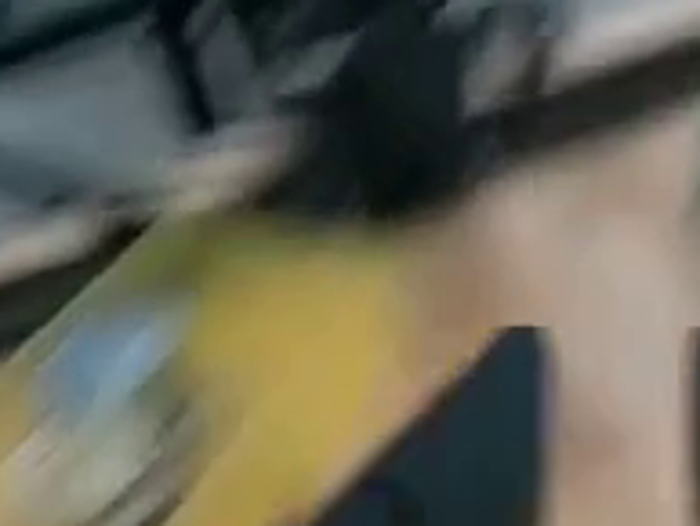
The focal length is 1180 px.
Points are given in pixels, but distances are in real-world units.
1. How far is point 484,143 located from point 139,252? Roughly is fine.
25 centimeters
2. What is the distance between the camera and point 622,201? Roughly is fine.
78 centimeters
3. Now find how far point 622,201 is from point 335,299. Roughly is fine.
20 centimeters
4. If you measured straight from point 440,226 to point 379,292 with a ruler, what would you get? Roughly is fine.
7 centimeters
5. Depth of point 335,299 from the viewer? Roughly is fine.
79 centimeters
6. how far away is point 379,292 from the camera in this shot
Roughly is fine.
78 centimeters
